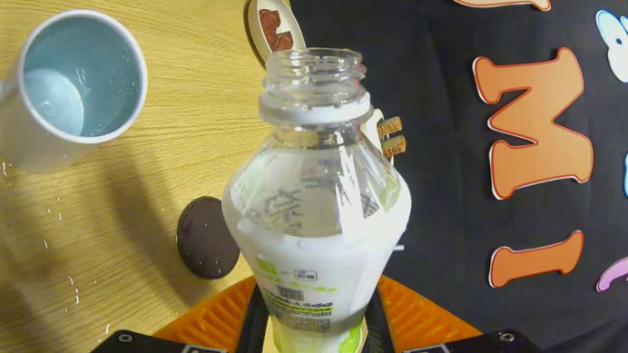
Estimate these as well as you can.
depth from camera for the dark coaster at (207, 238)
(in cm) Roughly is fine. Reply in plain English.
From the lens, the dark coaster at (207, 238) is about 29 cm away.
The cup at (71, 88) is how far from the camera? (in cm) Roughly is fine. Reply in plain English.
The image puts the cup at (71, 88) at a depth of 15 cm.
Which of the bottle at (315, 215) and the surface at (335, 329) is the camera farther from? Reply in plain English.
Between the bottle at (315, 215) and the surface at (335, 329), the more distant from the lens is the surface at (335, 329).
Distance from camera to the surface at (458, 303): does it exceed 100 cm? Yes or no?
No
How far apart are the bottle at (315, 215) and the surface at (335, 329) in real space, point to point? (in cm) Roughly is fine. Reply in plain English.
A string stretched from the bottle at (315, 215) to the surface at (335, 329) would measure 8 cm.
